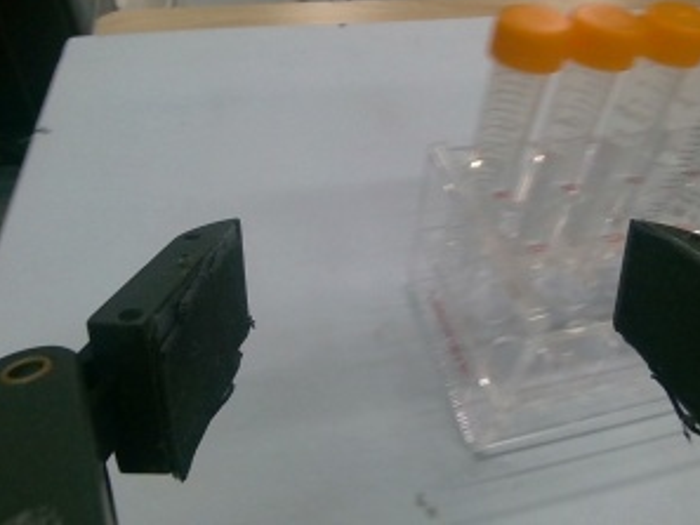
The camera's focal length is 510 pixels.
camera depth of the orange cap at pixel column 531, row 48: 13.0 centimetres
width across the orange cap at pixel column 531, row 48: 1.9 centimetres
